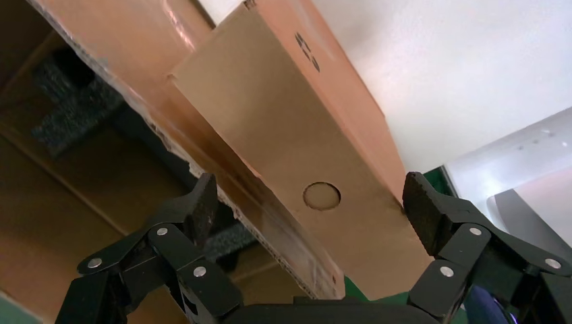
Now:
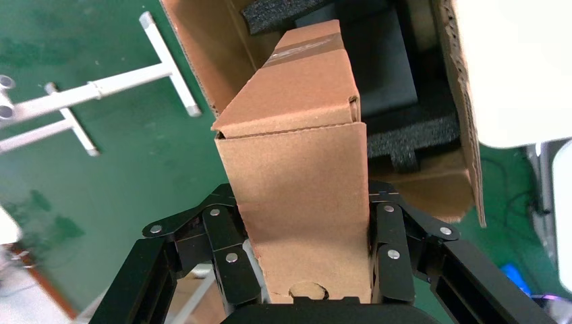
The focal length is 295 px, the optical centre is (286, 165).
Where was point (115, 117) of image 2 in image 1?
out of view
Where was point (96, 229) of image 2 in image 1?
out of view
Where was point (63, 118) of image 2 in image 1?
out of view
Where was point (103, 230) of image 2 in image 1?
out of view
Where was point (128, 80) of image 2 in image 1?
out of view
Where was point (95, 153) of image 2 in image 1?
out of view
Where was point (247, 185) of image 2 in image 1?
moved
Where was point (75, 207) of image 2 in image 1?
out of view
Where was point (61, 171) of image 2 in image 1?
out of view
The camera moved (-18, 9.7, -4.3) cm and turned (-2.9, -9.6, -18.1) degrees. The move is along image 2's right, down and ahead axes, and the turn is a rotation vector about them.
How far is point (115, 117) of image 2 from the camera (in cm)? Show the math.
Match in image 1: out of view, so can't triangulate
Depth ≈ 175.5 cm
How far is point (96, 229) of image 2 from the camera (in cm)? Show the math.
Match in image 1: out of view, so can't triangulate
Depth ≈ 255.5 cm
